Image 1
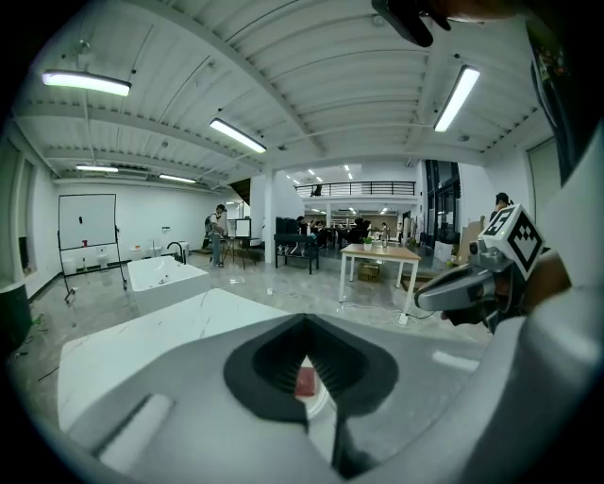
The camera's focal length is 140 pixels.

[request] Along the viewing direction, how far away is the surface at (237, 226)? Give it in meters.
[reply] Approx. 3.31 m.
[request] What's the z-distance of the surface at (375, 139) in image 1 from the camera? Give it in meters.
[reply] Approx. 2.37 m.
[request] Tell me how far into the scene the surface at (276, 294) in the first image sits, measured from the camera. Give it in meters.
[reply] Approx. 2.20 m.
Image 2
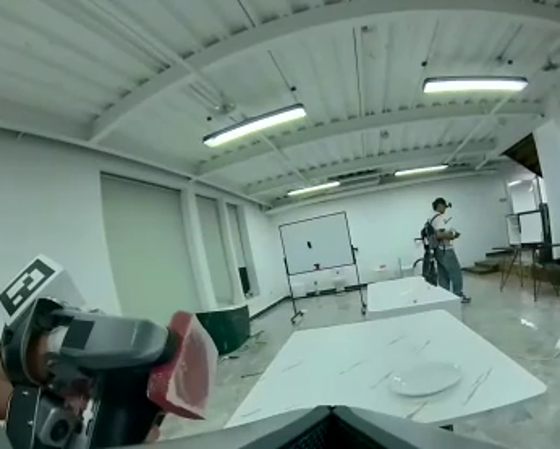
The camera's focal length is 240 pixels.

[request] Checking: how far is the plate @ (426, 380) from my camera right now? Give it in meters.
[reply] Approx. 0.41 m.
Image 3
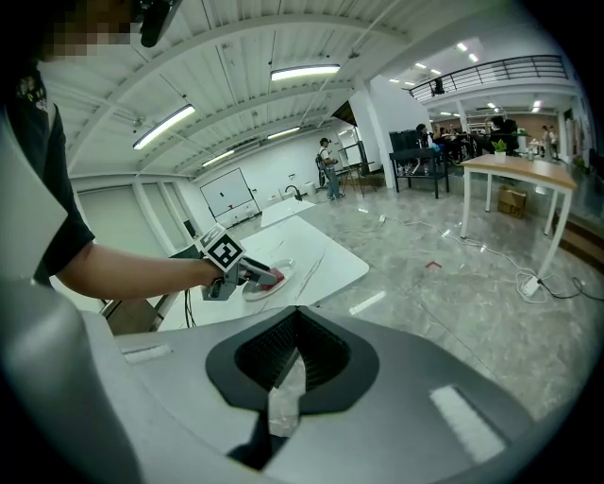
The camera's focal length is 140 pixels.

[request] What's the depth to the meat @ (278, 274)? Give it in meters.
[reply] Approx. 0.38 m.
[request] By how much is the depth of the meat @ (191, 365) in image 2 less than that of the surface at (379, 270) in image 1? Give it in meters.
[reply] 2.87 m.
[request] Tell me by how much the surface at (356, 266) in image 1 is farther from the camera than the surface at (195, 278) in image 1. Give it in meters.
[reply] Approx. 1.91 m.
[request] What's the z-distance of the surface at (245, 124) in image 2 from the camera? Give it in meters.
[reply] Approx. 2.78 m.
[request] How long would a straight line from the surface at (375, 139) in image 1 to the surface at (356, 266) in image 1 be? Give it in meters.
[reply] Approx. 2.80 m.
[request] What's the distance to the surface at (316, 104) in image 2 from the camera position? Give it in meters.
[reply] Approx. 3.17 m.
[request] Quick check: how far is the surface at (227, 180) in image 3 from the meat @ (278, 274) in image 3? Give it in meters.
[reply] Approx. 3.88 m.
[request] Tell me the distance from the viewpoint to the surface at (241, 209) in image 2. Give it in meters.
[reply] Approx. 5.48 m.
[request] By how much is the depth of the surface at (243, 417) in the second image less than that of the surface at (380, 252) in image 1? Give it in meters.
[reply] 1.32 m.
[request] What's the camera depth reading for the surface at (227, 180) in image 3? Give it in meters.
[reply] Approx. 3.36 m.
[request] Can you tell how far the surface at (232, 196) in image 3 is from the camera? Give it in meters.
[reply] Approx. 3.54 m.
